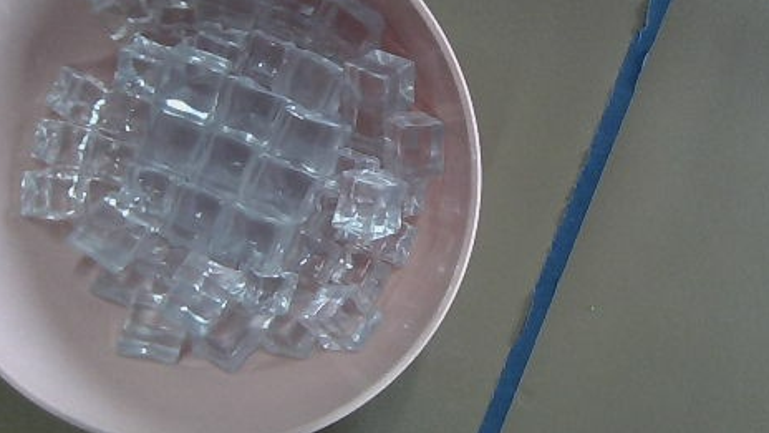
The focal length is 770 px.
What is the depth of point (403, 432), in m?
0.376
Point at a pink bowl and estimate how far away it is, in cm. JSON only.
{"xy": [38, 327], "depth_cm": 30.4}
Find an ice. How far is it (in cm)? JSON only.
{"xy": [75, 92], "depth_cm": 31.8}
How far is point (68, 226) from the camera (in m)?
0.321
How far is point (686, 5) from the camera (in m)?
0.360
